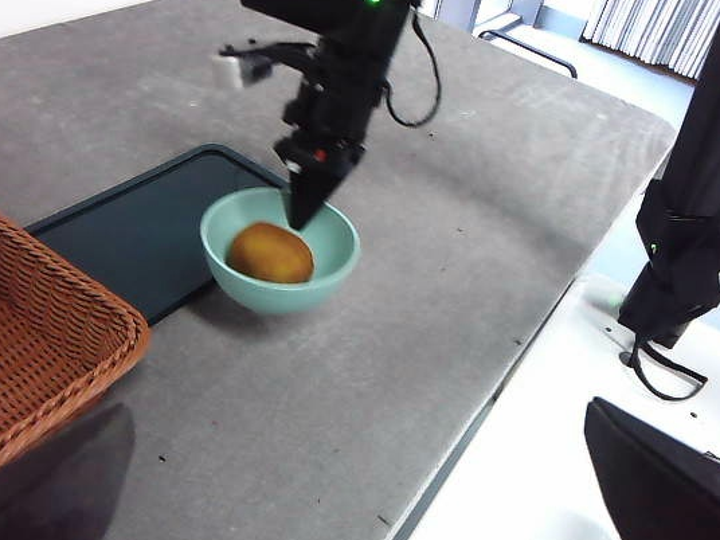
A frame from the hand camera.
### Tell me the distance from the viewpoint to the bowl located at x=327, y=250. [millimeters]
~547 millimeters

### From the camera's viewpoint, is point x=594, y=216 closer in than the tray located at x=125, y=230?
no

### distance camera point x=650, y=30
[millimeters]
~3043 millimeters

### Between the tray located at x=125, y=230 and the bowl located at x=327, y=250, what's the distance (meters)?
~0.196 meters

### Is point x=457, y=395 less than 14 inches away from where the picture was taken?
no

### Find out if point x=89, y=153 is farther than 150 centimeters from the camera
no

